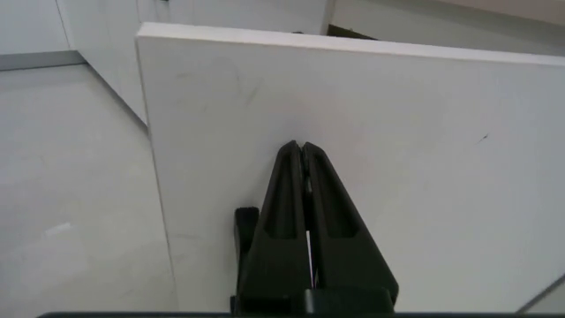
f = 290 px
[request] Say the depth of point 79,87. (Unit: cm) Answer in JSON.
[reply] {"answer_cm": 168.7}
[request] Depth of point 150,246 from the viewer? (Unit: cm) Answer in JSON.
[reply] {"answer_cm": 87.9}
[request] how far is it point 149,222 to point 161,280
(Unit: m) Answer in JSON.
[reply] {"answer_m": 0.225}
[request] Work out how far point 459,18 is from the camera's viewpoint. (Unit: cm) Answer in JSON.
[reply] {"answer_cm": 31.3}
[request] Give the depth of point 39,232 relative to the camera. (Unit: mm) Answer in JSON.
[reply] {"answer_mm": 891}
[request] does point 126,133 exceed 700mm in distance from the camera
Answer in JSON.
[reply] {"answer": true}
